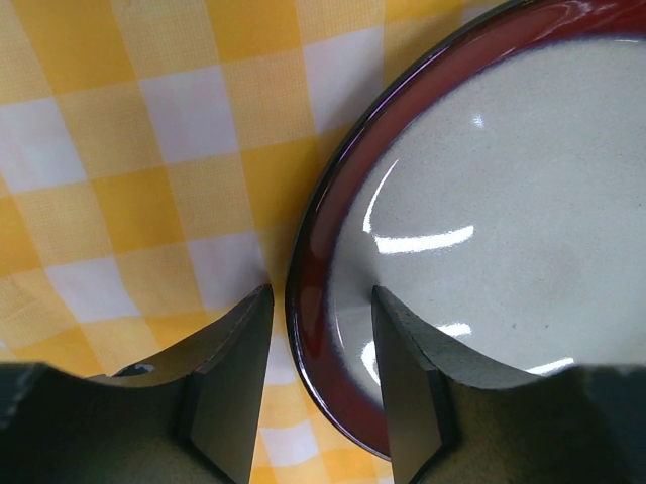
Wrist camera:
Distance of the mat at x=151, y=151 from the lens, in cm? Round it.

12cm

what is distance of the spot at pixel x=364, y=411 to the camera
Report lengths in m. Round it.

0.17m

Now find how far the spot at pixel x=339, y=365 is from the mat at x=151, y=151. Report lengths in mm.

104mm

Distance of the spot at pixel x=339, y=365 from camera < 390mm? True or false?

true

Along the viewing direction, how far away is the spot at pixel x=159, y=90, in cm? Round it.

12cm

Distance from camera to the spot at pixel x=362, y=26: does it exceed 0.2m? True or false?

false

